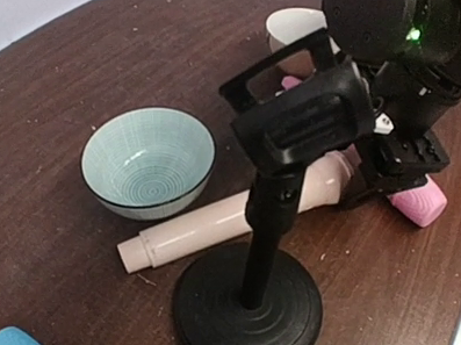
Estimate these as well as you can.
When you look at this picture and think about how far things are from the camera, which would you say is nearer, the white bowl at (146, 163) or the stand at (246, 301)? the stand
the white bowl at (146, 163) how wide 4.3in
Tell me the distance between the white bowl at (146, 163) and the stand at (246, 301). 6.2in
